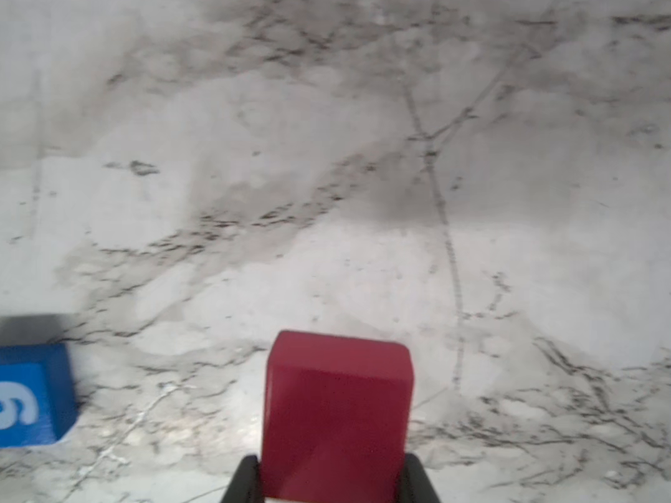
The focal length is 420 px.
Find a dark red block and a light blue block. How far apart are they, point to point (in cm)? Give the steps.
Dark red block: at (339, 384), depth ≈ 8.2 cm
Light blue block: at (20, 397), depth ≈ 14.5 cm
Difference across the image ≈ 11.3 cm
Depth difference = 14.5 − 8.2 = 6.3 cm
Total distance = √(difference across the image² + depth difference²) = √(11.3² + 6.3²) = 12.9 cm
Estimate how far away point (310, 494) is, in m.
0.087
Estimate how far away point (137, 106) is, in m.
0.143
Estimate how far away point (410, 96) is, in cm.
14.3
